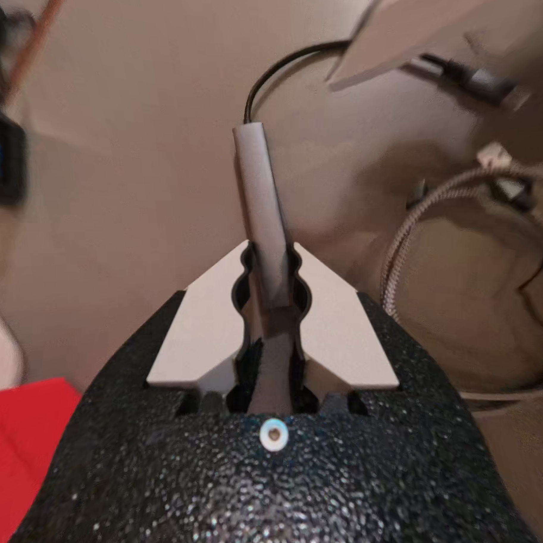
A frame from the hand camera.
1. Estimate depth: pixel 54,401. Give it in centimeters. Round it.
17
2. Could you estimate how far pixel 383,395 is from the camera (centimeters)? Round it.
6
3. Estimate depth: pixel 474,189. Give it in centimeters. Round it.
13
4. What is the distance between the camera and pixel 65,400 (centimeters)? Round it.
18
5. Tell me the distance from the viewpoint to pixel 6,276. Give it in centimeters. Round it.
23
6. is pixel 64,157 nearer to camera compared to pixel 300,521
Return a boolean.
false
